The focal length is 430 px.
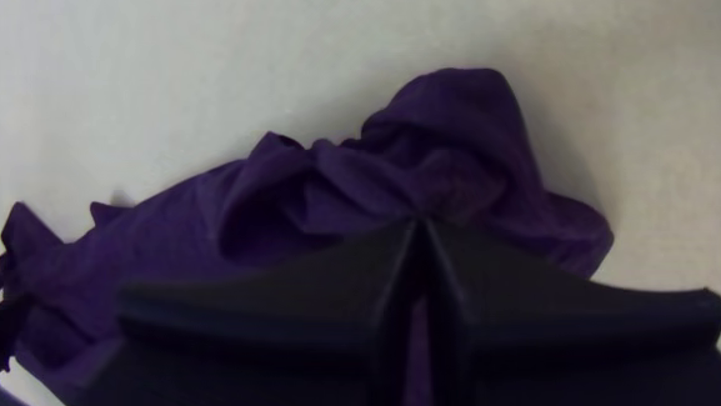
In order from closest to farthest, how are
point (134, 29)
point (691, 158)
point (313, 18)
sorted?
point (691, 158)
point (313, 18)
point (134, 29)

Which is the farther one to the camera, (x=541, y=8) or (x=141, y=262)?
(x=141, y=262)

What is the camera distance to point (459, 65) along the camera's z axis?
20.2 centimetres

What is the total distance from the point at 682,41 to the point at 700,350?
20.4 cm

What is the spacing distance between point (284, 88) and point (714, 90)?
238 millimetres

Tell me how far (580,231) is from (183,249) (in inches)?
8.78

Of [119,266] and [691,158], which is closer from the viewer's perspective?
[691,158]

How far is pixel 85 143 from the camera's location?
0.963 ft

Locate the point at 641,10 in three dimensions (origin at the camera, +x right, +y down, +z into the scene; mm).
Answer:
(142, -93, 168)

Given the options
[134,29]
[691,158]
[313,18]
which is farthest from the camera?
[134,29]

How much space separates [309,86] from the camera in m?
0.227

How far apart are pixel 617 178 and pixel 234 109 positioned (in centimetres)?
21.6

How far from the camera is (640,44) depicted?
0.172 meters

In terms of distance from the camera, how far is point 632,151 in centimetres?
18.3

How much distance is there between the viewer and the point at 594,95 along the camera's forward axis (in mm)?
184

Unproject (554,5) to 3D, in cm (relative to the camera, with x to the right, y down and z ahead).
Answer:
(9.6, -9.7, 18.2)

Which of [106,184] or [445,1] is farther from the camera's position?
[106,184]

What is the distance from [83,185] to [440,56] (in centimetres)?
29.5

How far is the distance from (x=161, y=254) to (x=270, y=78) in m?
0.135

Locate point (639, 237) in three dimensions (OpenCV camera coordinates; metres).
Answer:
(0.141, 0.025, 0.189)

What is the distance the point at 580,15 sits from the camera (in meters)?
0.179

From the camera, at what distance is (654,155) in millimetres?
180

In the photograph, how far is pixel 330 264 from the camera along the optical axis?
0.071 m
